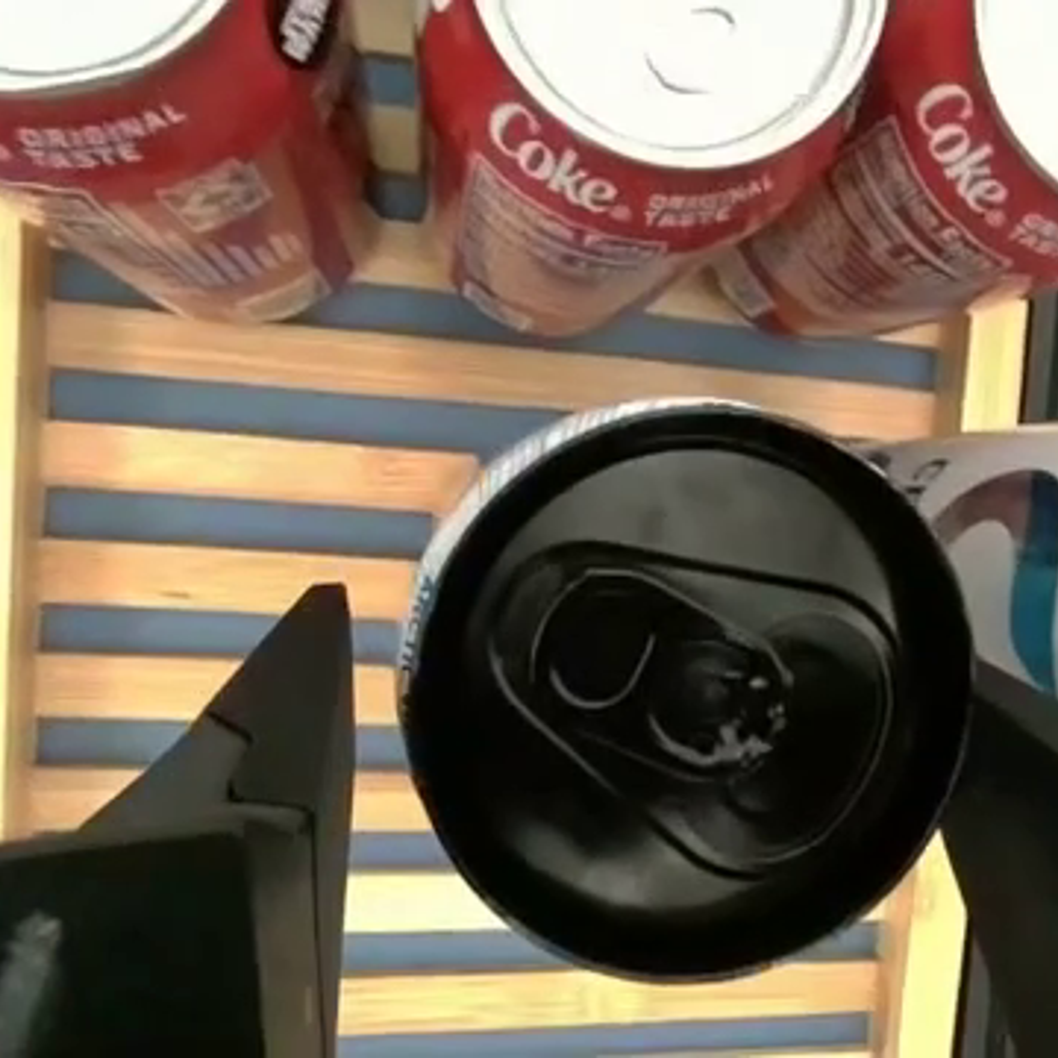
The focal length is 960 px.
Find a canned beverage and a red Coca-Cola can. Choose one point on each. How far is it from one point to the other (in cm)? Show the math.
Canned beverage: at (683, 724), depth ≈ 8.1 cm
Red Coca-Cola can: at (154, 116), depth ≈ 10.9 cm
Difference across the image ≈ 8.7 cm
Depth difference = 10.9 - 8.1 = 2.8 cm
Distance = sqrt(difference across the image^2 + depth difference^2) = sqrt(8.7^2 + 2.8^2) = 9.1 cm
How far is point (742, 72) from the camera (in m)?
0.12
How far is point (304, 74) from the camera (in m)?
0.12
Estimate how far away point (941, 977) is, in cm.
24.9
